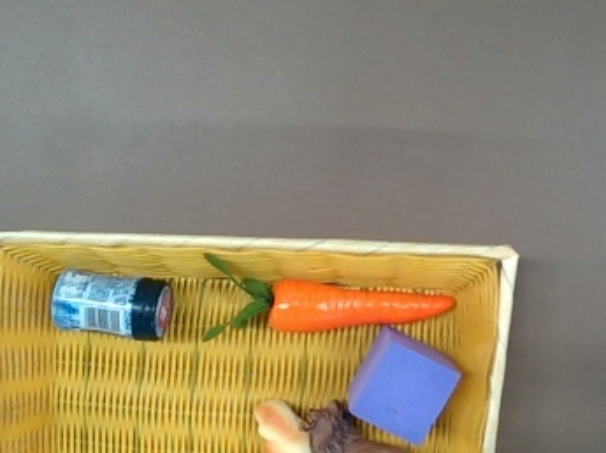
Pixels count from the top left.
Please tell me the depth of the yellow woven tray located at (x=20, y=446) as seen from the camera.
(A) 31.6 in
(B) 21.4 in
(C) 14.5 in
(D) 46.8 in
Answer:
B
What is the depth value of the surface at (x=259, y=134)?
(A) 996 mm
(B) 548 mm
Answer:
B
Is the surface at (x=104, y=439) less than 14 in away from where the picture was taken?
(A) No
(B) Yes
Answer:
A
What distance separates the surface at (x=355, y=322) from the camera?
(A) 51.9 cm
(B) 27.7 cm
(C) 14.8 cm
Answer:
A
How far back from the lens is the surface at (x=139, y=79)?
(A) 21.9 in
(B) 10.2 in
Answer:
A
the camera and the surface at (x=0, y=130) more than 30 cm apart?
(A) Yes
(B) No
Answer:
A
